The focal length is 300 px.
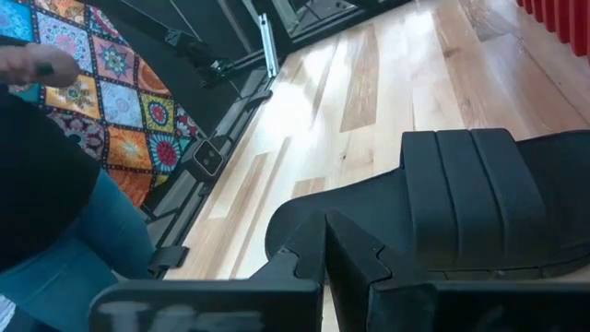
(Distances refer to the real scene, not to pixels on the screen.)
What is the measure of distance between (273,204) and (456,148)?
0.638 ft

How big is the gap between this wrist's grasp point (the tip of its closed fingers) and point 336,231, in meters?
0.024

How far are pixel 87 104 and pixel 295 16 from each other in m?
1.724

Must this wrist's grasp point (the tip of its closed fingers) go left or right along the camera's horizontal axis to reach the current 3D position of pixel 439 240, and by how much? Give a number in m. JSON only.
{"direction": "right", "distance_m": 0.070}

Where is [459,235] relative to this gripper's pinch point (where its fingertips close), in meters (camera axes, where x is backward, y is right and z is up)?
(-0.054, 0.080, -0.019)

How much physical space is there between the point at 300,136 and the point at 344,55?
23.4cm

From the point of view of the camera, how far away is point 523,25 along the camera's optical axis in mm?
353

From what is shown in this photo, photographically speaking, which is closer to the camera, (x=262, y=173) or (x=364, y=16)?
(x=262, y=173)

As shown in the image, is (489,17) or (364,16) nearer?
(489,17)

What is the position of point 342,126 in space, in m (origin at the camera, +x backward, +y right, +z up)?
(-0.379, 0.059, 0.051)

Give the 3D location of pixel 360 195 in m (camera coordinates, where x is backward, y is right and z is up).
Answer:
(-0.243, 0.053, -0.022)

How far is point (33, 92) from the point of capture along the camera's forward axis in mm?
1632

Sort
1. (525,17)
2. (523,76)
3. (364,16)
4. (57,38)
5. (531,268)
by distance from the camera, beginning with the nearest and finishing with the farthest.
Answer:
(531,268), (523,76), (525,17), (364,16), (57,38)

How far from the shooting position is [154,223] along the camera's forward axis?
84.07 inches

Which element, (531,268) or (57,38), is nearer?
(531,268)

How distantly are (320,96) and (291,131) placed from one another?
0.278ft

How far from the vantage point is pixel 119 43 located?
2170 mm

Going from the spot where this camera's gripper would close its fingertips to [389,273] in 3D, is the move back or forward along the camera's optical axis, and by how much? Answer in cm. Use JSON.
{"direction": "back", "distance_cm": 4.8}

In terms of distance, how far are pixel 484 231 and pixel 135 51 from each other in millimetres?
2696

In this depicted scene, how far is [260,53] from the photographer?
2.661 ft

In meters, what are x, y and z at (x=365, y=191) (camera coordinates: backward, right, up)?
(-0.243, 0.057, -0.019)

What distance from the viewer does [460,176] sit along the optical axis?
0.581 feet

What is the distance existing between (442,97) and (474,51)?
0.096 metres

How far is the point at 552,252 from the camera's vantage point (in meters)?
0.154

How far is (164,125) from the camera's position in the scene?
2.369m

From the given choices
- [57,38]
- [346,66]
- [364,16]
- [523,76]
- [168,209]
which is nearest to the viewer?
[523,76]

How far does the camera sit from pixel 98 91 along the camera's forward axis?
1948 mm
